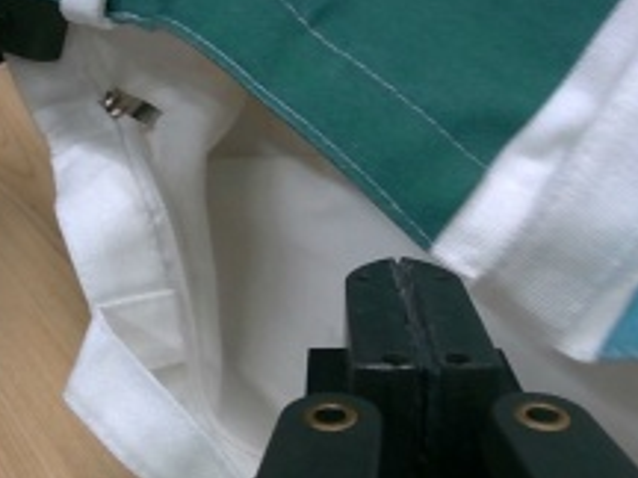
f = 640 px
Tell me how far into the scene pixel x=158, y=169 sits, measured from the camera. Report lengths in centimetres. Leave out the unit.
21.7
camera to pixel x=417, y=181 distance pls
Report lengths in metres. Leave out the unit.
0.146
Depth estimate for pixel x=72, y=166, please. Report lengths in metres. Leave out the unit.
0.221
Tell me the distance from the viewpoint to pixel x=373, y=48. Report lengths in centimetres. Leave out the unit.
15.6
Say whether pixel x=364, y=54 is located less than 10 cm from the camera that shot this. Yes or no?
no
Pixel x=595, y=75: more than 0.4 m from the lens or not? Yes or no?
no
